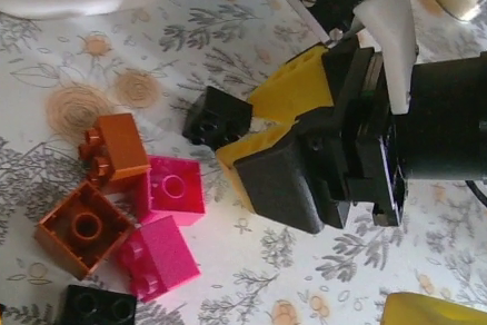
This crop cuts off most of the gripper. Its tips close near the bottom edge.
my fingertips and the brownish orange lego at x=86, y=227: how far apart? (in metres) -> About 0.118 metres straight-line.
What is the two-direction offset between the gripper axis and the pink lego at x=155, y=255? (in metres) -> In gripper coordinates, pointing the fingers straight at the pink lego at x=155, y=255 calls for a shift of 0.015 metres left and 0.051 metres down.
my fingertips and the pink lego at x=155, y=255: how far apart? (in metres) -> About 0.101 metres straight-line.
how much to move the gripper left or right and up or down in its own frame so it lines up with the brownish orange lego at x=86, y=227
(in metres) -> The gripper should go 0.047 metres left and 0.044 metres down.
